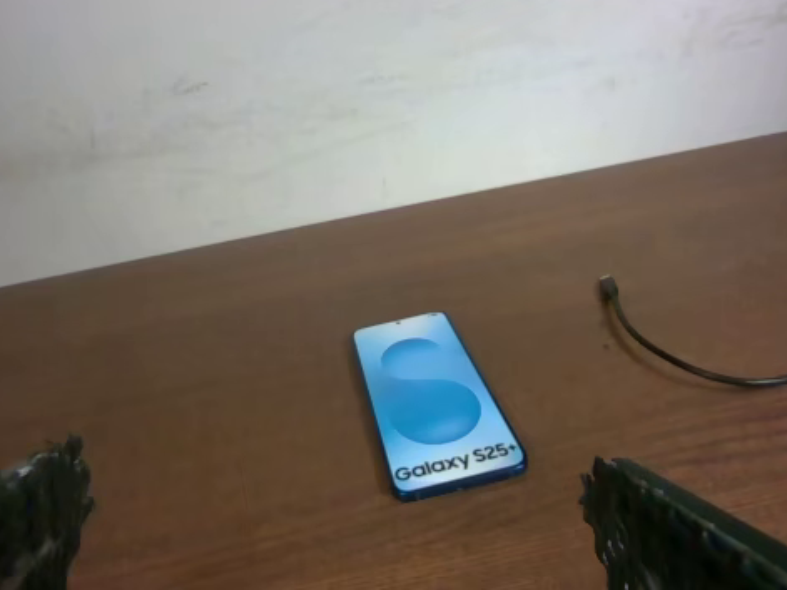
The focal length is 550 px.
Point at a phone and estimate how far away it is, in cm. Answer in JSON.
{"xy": [450, 440], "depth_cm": 31.5}
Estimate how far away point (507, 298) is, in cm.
44.1
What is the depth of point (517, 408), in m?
0.336
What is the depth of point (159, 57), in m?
0.532
